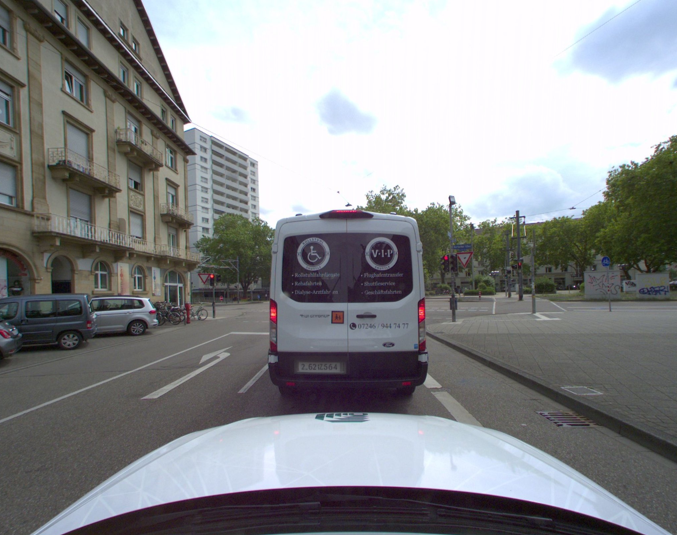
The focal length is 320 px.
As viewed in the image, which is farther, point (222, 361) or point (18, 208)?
point (18, 208)

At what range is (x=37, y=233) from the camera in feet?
50.6

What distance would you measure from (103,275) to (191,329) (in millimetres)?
9424

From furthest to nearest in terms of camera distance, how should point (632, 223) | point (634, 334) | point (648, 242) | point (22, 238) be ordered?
point (632, 223) → point (648, 242) → point (22, 238) → point (634, 334)

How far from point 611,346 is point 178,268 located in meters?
30.0

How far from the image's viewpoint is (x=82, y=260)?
60.1 feet

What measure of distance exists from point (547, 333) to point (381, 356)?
24.9 feet

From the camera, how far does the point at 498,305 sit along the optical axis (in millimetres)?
23368

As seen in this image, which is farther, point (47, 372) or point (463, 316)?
point (463, 316)

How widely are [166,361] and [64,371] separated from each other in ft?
7.23

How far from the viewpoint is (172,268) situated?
91.9ft

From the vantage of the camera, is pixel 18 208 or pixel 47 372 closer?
pixel 47 372

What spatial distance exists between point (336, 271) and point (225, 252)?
7514cm

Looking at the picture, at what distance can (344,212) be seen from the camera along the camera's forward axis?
4030 mm

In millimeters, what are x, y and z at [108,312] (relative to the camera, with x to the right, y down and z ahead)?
(-9199, 1801, 12687)

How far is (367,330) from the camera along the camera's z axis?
386 centimetres

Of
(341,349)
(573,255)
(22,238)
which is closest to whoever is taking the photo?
(341,349)

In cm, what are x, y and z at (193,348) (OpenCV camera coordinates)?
(-443, 244, 961)

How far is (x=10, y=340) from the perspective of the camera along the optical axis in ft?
25.6

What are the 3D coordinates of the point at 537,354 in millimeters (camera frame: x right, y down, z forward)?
(4076, 1769, 6510)

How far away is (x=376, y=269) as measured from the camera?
3.88 meters

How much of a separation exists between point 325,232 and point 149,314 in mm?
12713

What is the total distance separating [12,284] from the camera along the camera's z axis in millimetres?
15950
